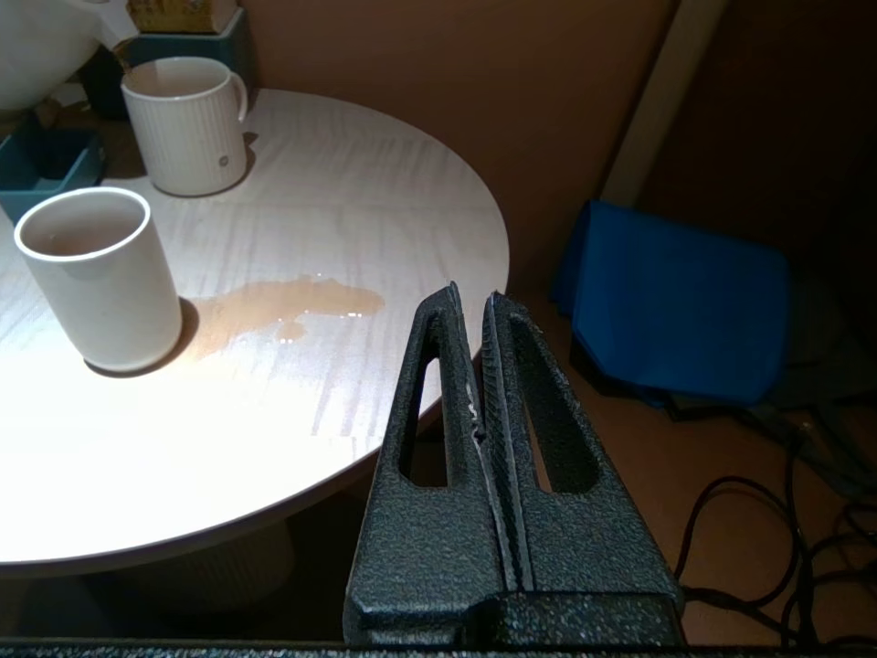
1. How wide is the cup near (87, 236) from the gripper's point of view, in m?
0.070
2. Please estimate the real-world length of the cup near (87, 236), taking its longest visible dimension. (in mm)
117
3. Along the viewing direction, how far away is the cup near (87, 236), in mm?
370
